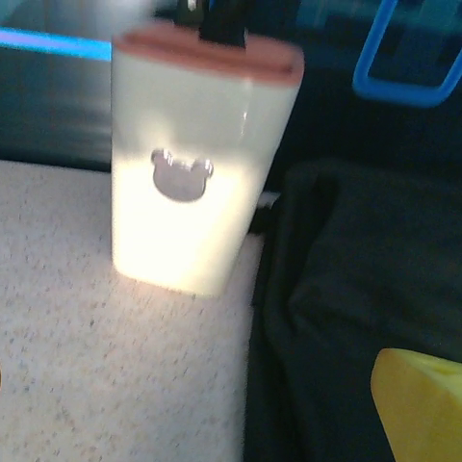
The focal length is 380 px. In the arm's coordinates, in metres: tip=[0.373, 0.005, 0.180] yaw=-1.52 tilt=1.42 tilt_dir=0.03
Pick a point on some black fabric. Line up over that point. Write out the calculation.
Black fabric: at (374, 260)
Spot straight below the gripper: below the picture
Error right in the picture ≈ 0.175 m
Error up in the picture ≈ 0.183 m
Picture right, in the arm's axes = (cos(yaw), sin(yaw)) = (cos(-1.52), sin(-1.52)) = (0.051, -0.999)
Picture up, in the arm's axes = (-sin(yaw), cos(yaw)) = (0.999, 0.051)
Move = error right × picture right + error up × picture up = 0.175 × (0.051, -0.999) + 0.183 × (0.999, 0.051) = (0.192, -0.165) m
Target = tip + move = (0.373, 0.005) + (0.192, -0.165) = (0.565, -0.160) m
Distance to move = √(0.192² + (-0.165)²) = 0.253 m
Lined up before the move (within 0.02 m)? 0.253 ≥ 0.02, so no
